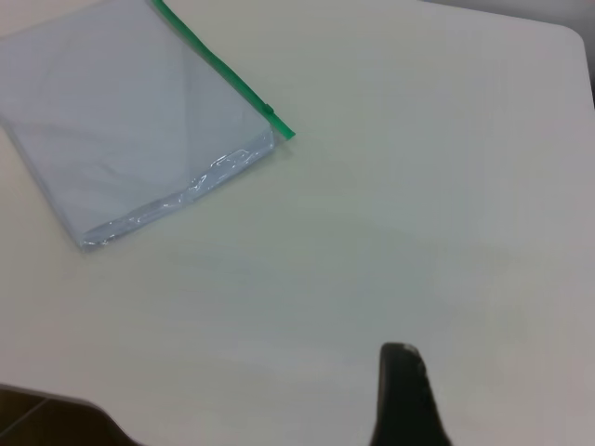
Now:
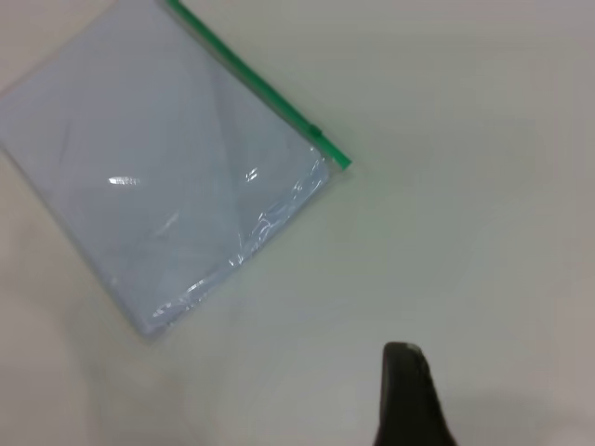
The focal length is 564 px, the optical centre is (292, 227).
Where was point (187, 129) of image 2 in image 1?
[155, 92]
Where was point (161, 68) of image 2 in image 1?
[141, 45]
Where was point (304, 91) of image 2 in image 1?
[263, 82]
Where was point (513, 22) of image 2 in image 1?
[435, 66]
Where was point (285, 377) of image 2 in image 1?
[208, 293]
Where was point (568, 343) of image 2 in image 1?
[457, 293]
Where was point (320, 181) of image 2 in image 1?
[266, 147]
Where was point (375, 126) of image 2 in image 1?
[318, 116]
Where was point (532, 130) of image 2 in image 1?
[442, 138]
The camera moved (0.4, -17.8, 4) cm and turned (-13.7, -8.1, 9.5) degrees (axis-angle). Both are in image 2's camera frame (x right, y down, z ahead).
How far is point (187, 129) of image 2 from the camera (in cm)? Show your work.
Match in image 1: (155, 92)
Lens distortion: small
Without the rotation = (155, 92) rotated by (13.7, 8.1, -9.5) degrees = (196, -35)
Parallax in y = -35 - 129 = -164 px
Pixels from centre = -35 - 227 = -262 px
Depth = (focal length * move down - pixels from centre * move ahead) / parallax = (564 * (-17.8) - (-262) * 4) / (-164) = (-10039.2 - (-1048)) / (-164) = -8991.2 / (-164) = 54.8 cm
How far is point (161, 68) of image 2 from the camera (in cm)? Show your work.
Match in image 1: (141, 45)
Lens distortion: small
Without the rotation = (141, 45) rotated by (13.7, 8.1, -9.5) degrees = (171, -86)
Parallax in y = -86 - 68 = -154 px
Pixels from centre = -86 - 227 = -313 px
Depth = (focal length * move down - pixels from centre * move ahead) / parallax = (564 * (-17.8) - (-313) * 4) / (-154) = (-10039.2 - (-1252)) / (-154) = -8787.2 / (-154) = 57.1 cm
